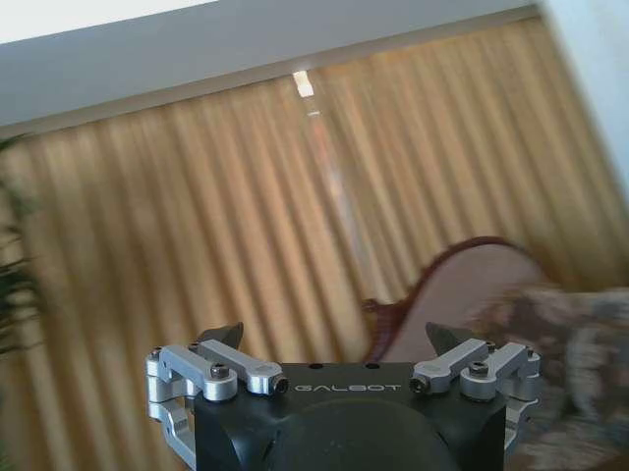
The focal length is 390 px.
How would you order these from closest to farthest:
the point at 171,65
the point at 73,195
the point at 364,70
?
the point at 171,65 < the point at 73,195 < the point at 364,70

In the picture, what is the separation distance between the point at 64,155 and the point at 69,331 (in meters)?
0.769

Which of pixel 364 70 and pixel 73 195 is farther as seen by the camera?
pixel 364 70

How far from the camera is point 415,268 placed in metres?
1.791

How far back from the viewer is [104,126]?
174.2 cm

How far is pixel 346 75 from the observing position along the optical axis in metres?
1.898

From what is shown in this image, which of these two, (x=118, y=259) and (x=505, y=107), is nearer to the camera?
(x=118, y=259)

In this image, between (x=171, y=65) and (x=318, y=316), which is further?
(x=318, y=316)

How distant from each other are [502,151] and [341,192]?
2.807ft

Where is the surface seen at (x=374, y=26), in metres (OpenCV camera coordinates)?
(0.253, -0.914, 1.642)

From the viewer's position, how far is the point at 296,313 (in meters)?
1.715

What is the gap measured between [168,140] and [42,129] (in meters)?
0.521

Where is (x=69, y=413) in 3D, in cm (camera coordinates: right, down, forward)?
(-100.3, 70.5, 156.4)

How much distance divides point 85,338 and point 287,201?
1.036 meters

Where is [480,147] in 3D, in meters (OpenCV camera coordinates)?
(0.818, -0.464, 1.920)

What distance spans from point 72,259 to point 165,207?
1.450 feet

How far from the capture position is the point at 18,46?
3.851 ft

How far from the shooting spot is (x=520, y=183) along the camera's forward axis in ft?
6.270

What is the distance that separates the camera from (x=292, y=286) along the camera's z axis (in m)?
1.731

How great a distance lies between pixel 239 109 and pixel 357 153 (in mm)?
595

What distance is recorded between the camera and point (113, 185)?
5.610 feet

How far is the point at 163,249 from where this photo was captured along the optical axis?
5.553ft

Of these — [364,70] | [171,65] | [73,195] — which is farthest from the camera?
[364,70]
